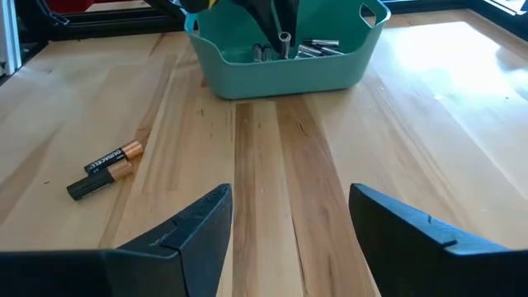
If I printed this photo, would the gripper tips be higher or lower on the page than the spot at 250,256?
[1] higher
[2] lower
[1] higher
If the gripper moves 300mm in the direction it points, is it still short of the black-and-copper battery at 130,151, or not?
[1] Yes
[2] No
[2] No
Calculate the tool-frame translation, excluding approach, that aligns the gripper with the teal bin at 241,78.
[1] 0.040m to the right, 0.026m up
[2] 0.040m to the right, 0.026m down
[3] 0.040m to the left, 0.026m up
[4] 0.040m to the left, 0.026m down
[3] 0.040m to the left, 0.026m up
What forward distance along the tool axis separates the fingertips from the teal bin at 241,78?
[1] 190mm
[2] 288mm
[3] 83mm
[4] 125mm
[1] 190mm
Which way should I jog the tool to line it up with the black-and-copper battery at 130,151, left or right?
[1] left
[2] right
[1] left
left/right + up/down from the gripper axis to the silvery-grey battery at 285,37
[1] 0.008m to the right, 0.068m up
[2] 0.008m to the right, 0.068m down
[1] 0.008m to the right, 0.068m up
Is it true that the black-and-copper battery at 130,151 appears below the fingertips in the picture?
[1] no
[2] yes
[1] no
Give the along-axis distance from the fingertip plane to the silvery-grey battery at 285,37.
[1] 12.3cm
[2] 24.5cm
[2] 24.5cm
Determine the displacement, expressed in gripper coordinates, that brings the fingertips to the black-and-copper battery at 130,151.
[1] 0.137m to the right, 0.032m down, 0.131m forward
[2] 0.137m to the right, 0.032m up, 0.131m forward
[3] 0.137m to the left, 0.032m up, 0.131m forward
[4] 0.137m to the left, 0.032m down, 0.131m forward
[4] 0.137m to the left, 0.032m down, 0.131m forward
